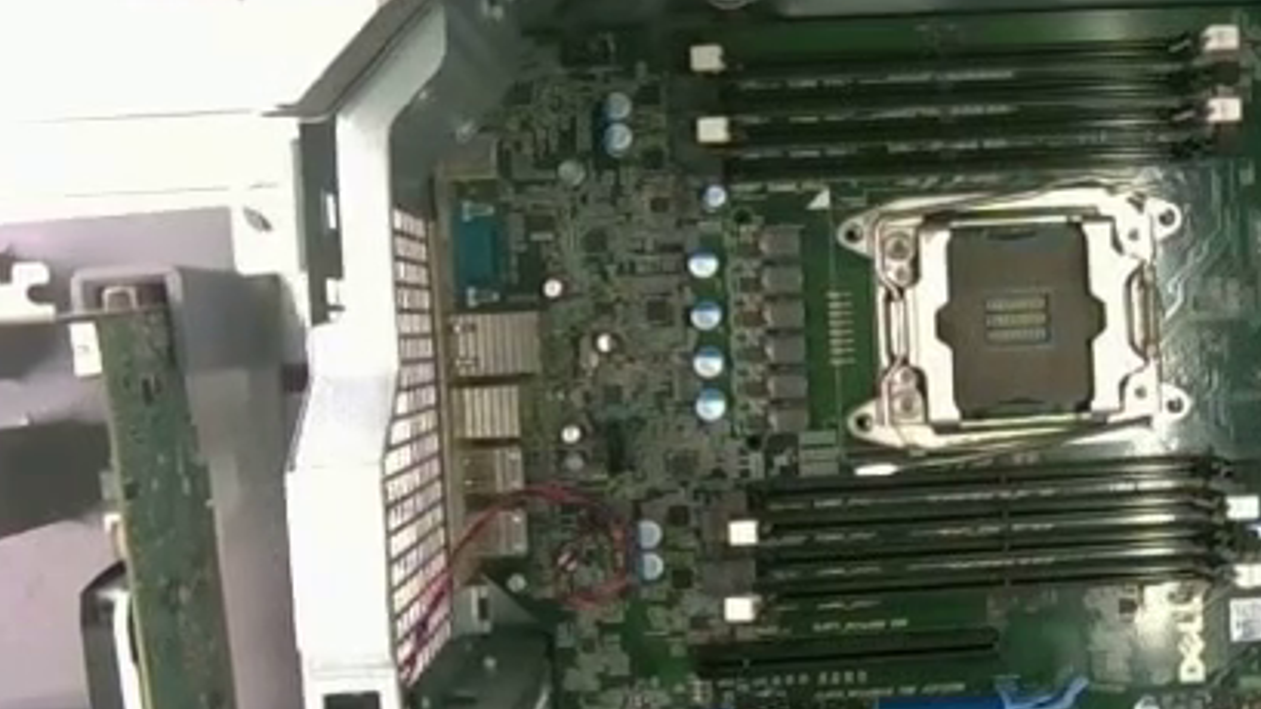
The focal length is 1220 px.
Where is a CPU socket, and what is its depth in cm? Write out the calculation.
Location: (1018, 303)
Endpoints: (875, 328), (1155, 307)
Size in the image = √((1155 − 875)² + (328 − 307)²) = 281 px
Physical size ≈ 8.3 cm
Distance from the camera = focal length × physical size / size in the image = 1220 × 8.3 / 281 = 36.0 cm
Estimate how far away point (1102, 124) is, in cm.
35.9
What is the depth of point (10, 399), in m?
0.364
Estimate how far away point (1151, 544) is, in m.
0.363
